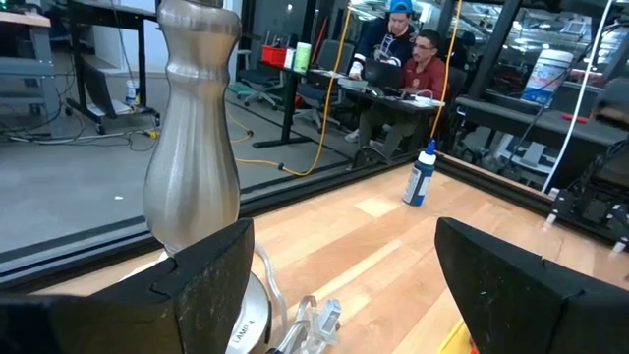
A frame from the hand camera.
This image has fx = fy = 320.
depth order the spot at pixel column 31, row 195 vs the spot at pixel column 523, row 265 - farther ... spot at pixel column 31, row 195
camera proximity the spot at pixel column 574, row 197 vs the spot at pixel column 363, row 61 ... spot at pixel column 574, row 197
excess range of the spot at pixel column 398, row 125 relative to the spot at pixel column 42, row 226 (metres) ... 0.72
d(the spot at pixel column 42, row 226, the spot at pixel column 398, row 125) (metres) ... 2.10
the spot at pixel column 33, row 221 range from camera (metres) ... 1.52
